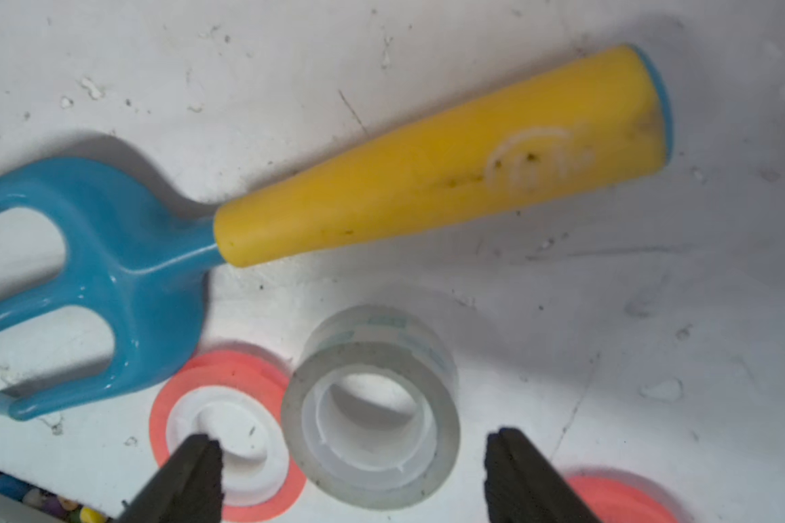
<question>what in-plane offset gets the end effector aligned with the toy garden fork at (127, 249) in the wrist cam view</question>
<answer>6.1 cm to the left, 2.0 cm up.</answer>
<question>In the left-right direction, how far is the red-orange roll at (170, 403) from the fingers?</question>
<answer>5.6 cm to the left.</answer>
<question>how far ahead along the gripper direction is the red-orange roll at (170, 403)</question>
<answer>3.7 cm.</answer>
